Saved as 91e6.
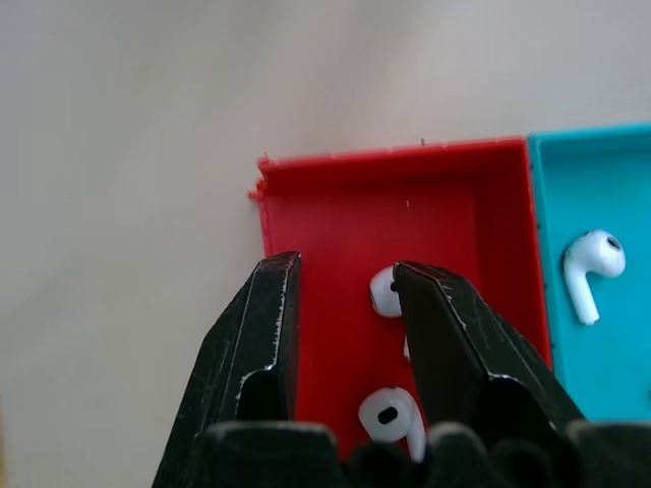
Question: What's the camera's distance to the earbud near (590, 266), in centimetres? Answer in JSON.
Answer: {"result_cm": 13.1}

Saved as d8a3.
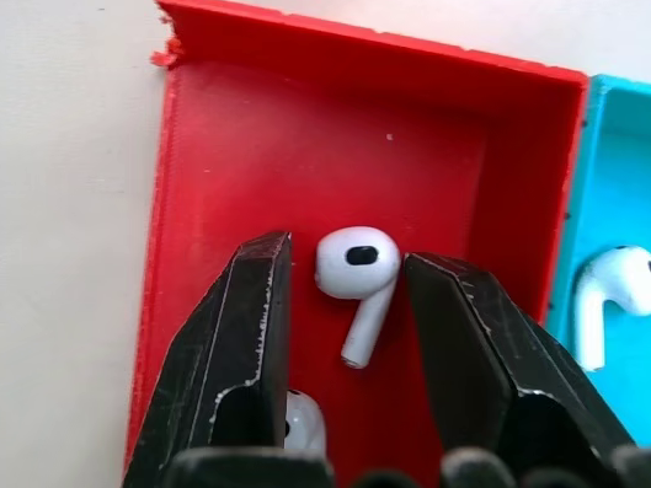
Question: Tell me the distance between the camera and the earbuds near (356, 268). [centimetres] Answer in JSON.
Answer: {"result_cm": 10.0}

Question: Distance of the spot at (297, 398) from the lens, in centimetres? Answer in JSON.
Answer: {"result_cm": 10.5}

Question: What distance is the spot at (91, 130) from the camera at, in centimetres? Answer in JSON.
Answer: {"result_cm": 10.3}

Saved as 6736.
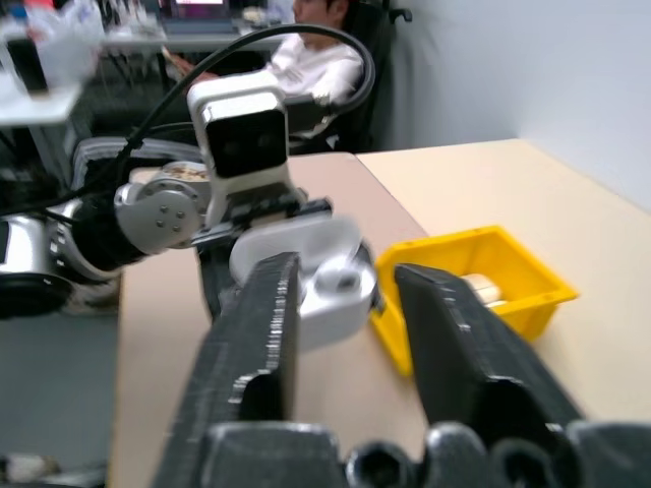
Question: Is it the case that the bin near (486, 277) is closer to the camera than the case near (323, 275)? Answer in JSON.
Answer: {"result": false}

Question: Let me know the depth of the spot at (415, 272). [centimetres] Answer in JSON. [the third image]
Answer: {"result_cm": 9.0}

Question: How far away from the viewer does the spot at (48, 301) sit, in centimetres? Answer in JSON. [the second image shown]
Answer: {"result_cm": 10.4}

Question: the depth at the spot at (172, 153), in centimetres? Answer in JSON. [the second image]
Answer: {"result_cm": 10.4}

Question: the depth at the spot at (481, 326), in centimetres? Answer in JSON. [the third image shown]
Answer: {"result_cm": 6.8}

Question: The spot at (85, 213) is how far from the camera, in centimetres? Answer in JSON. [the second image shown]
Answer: {"result_cm": 10.4}

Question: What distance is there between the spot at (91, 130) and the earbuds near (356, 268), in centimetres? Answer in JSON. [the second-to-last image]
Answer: {"result_cm": 6.4}

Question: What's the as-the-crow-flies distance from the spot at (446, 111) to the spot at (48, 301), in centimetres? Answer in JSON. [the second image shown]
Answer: {"result_cm": 9.8}

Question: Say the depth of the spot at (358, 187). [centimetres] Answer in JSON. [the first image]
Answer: {"result_cm": 13.0}

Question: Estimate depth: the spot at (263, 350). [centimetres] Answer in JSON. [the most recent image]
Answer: {"result_cm": 6.1}

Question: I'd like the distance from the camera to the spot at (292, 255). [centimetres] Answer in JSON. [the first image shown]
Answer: {"result_cm": 9.4}

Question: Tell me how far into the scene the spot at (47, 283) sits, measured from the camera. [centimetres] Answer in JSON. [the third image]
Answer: {"result_cm": 28.6}

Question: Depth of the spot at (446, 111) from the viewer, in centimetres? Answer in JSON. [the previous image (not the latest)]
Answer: {"result_cm": 11.0}

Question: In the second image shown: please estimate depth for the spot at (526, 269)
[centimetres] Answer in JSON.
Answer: {"result_cm": 9.2}

